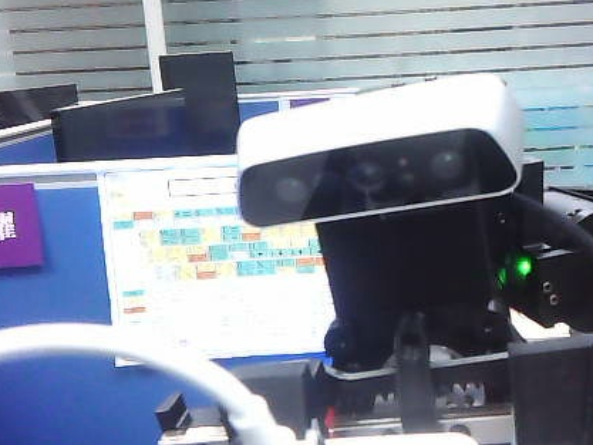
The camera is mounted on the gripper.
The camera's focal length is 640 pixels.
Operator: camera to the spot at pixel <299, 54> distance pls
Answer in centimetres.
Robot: 150.3
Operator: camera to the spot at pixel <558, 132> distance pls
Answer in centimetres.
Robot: 153.8
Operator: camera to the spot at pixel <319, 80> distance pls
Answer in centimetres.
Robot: 152.0
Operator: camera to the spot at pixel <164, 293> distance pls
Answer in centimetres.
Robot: 61.0
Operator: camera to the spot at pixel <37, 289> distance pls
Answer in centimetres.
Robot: 60.6
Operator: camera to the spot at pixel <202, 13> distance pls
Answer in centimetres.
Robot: 147.7
